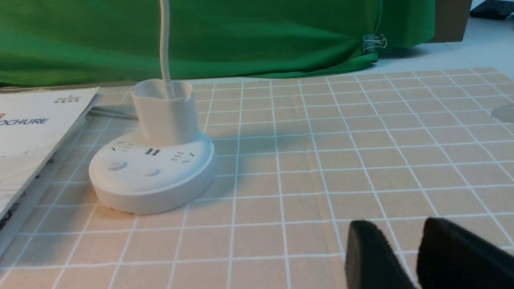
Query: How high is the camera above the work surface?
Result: Approximately 25.1 centimeters
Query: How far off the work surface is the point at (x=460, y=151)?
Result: Approximately 0.0 centimeters
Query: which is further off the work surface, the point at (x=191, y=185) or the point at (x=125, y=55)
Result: The point at (x=125, y=55)
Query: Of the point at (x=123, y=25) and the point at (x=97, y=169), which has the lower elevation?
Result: The point at (x=97, y=169)
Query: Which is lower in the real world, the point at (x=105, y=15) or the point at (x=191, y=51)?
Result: The point at (x=191, y=51)
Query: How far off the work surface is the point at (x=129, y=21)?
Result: Approximately 9.8 centimeters
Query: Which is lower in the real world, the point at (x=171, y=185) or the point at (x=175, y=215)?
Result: The point at (x=175, y=215)
